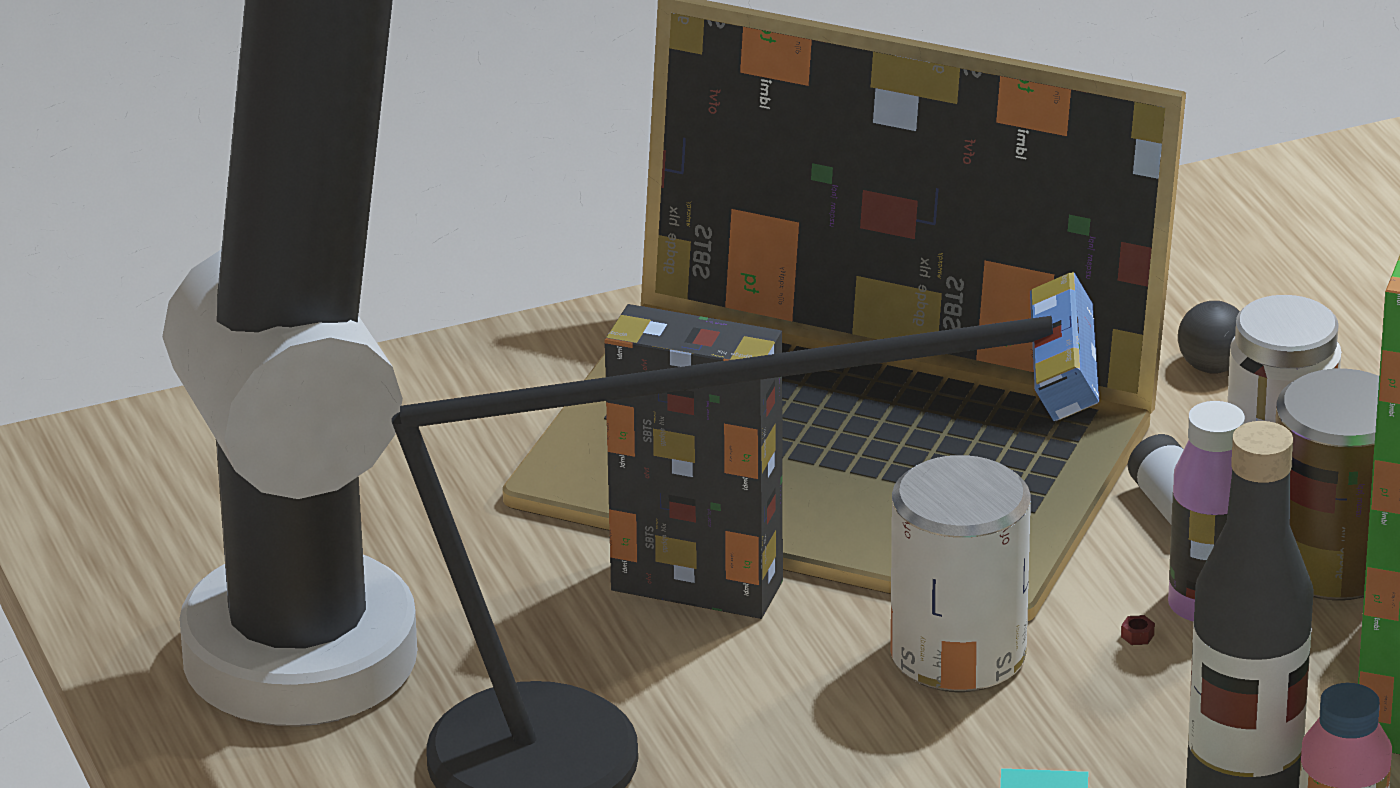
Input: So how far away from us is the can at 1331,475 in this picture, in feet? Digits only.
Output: 9.6
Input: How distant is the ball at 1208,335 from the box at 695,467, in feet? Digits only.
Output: 1.2
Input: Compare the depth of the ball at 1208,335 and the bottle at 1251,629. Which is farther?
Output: ball
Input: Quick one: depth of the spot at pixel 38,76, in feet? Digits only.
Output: 16.8
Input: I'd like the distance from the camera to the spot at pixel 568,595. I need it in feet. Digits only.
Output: 9.8
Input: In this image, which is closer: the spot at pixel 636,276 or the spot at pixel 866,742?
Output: spot at pixel 866,742
